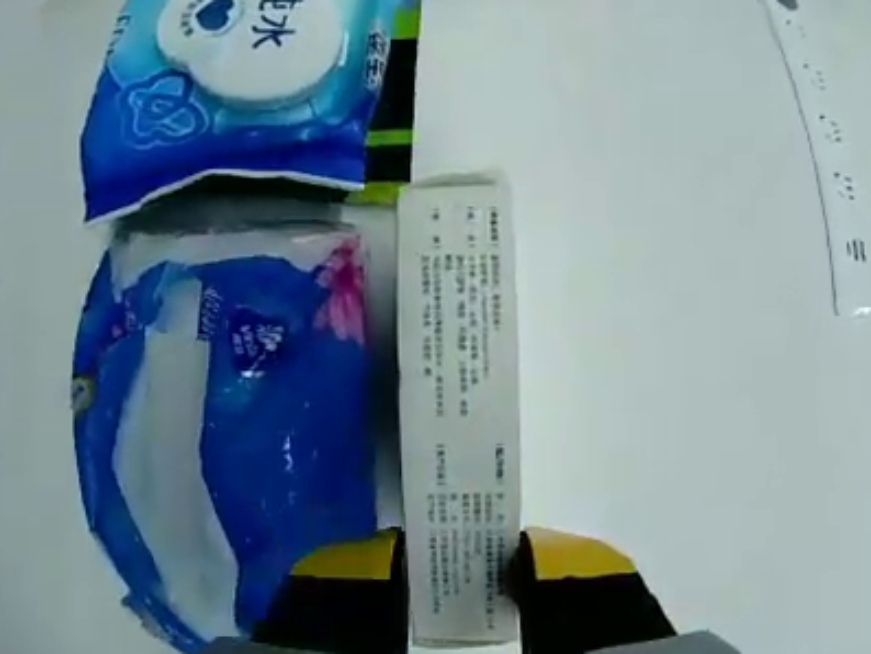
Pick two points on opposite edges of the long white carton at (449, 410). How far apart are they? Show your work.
True size ≈ 2.7 cm
Endpoints: (399, 412), (518, 409)
Size in the image = √((518 − 399)² + (412 − 409)²) = 119 px
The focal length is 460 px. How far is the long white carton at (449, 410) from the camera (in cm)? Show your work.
Depth = focal length × true size ÷ size in the image = 460 × 2.7 ÷ 119 = 10.4 cm
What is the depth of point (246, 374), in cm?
9.7
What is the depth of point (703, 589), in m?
0.183
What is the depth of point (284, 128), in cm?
12.3
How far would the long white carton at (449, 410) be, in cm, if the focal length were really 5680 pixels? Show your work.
Depth = focal length × true size ÷ size in the image = 5680 × 2.7 ÷ 119 = 128.9 cm
